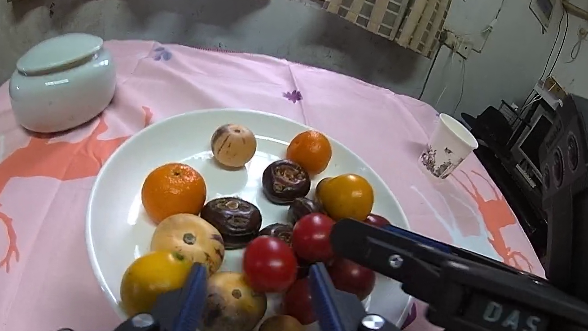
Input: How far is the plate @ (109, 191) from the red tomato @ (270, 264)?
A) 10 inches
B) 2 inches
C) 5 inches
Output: C)
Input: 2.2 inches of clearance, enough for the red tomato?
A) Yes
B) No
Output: A)
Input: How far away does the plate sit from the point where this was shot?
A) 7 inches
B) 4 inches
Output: A)
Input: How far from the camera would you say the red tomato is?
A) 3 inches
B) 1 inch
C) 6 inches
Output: C)
